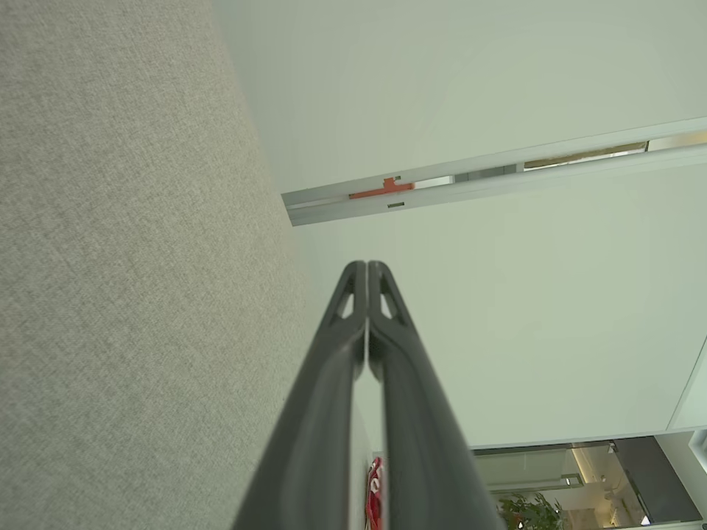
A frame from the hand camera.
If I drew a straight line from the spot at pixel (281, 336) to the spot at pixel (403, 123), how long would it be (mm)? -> 495
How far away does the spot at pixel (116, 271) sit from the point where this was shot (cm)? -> 18.5
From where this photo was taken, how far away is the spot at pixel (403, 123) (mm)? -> 679
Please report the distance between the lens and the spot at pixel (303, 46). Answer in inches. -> 24.3
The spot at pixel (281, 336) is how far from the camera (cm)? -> 36.4
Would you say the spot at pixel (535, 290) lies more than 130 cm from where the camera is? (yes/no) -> No
